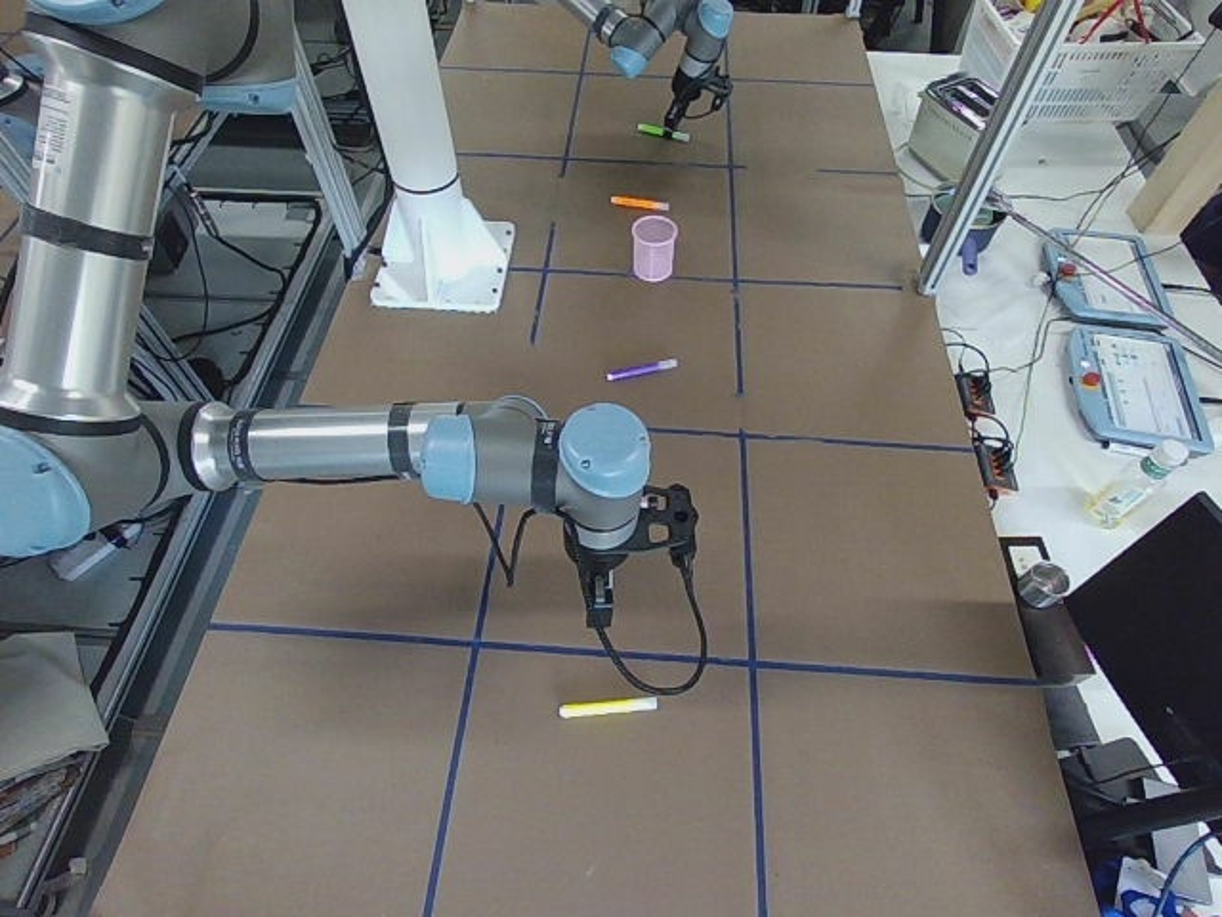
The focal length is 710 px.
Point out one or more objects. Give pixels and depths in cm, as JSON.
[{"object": "white plastic crate", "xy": [1116, 60], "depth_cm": 184.4}, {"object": "black monitor", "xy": [1150, 619], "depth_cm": 85.7}, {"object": "aluminium frame post", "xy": [1009, 127], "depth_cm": 113.0}, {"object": "small metal cup", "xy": [1043, 585], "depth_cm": 108.8}, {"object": "plastic water bottle", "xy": [1129, 486], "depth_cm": 118.1}, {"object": "silver toaster", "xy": [951, 111], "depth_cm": 177.0}]
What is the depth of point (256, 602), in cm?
106.0
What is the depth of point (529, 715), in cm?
96.8
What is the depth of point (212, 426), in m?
0.719
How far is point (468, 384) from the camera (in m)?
1.304
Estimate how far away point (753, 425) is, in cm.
125.6
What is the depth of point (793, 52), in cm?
204.3
